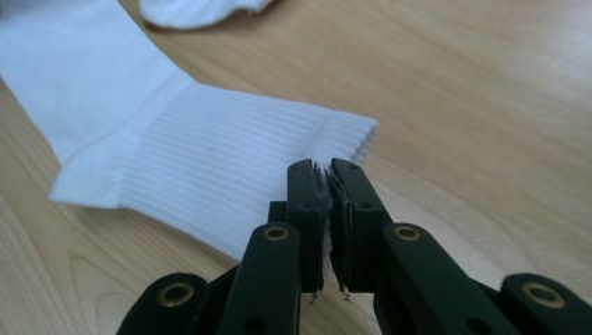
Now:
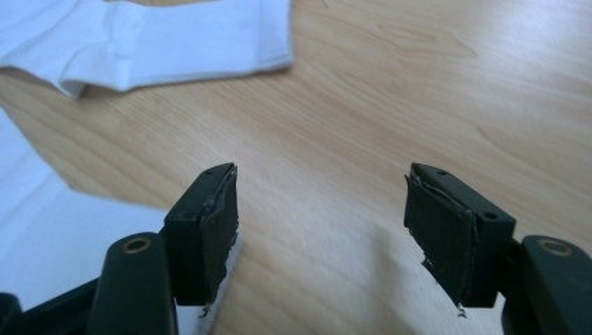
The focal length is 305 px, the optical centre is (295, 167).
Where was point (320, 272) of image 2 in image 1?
[427, 188]
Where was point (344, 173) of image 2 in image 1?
[450, 108]
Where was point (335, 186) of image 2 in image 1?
[441, 118]
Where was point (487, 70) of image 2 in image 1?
out of view
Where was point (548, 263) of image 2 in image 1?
on the gripper
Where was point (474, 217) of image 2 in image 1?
on the gripper
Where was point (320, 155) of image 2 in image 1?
[426, 91]
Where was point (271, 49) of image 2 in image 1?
out of view
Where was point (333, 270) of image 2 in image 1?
[440, 186]
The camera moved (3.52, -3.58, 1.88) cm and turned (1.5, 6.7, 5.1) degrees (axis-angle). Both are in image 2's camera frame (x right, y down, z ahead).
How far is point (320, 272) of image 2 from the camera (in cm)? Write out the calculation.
Match in image 1: (427, 188)
Lens distortion: small
Corrected for the turn = (427, 188) rotated by (-1.5, -6.7, -5.1) degrees = (388, 185)
Parallax in y = 185 - 272 = -87 px
Pixels from centre = 185 - 167 = 18 px
Depth = (focal length * move down - pixels from centre * move ahead) / parallax = (305 * (-3.58) - 18 * 1.88) / (-87) = (-1091.9 - 33.84) / (-87) = -1125.74 / (-87) = 12.9 cm
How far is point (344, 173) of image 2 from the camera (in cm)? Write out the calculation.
Match in image 1: (450, 108)
Lens distortion: small
Corrected for the turn = (450, 108) rotated by (-1.5, -6.7, -5.1) degrees = (402, 108)
Parallax in y = 108 - 173 = -65 px
Pixels from centre = 108 - 167 = -59 px
Depth = (focal length * move down - pixels from centre * move ahead) / parallax = (305 * (-3.58) - (-59) * 1.88) / (-65) = (-1091.9 - (-110.92)) / (-65) = -980.98 / (-65) = 15.1 cm
